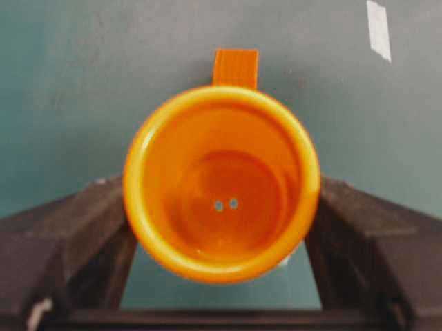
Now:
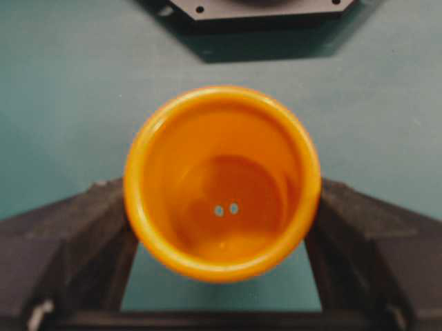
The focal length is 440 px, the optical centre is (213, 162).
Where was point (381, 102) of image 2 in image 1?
out of view
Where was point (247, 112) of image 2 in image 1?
moved
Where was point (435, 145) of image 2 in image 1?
out of view
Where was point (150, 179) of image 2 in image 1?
moved
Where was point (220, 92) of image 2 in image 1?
moved
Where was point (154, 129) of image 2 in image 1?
moved
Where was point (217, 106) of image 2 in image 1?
moved
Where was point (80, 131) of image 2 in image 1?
out of view
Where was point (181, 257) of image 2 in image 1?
moved
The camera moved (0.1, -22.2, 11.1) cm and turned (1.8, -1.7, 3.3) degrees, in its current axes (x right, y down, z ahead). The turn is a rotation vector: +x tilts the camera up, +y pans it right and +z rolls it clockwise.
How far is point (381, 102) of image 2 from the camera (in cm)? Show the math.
Same point in image 1: out of view, so can't triangulate
Depth by eye ≈ 22.7 cm
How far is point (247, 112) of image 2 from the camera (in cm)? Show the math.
Same point in image 1: it moved, so can't triangulate
Depth by eye ≈ 13.3 cm
